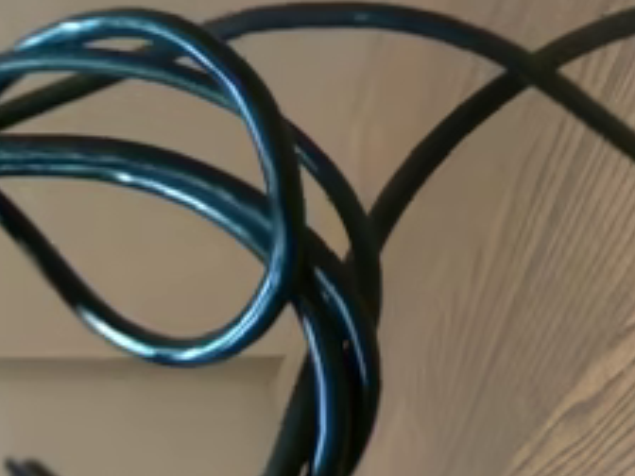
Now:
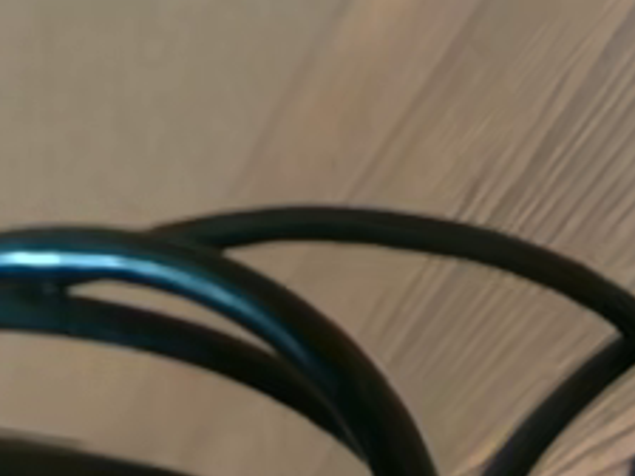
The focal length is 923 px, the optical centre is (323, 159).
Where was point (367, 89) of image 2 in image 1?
out of view
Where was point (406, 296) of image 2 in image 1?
[545, 154]
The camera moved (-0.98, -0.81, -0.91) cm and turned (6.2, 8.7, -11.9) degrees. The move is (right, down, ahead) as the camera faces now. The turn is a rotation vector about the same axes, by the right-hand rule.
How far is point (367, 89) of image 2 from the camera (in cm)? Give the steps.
Same point in image 1: out of view, so can't triangulate
Depth ≈ 59.8 cm
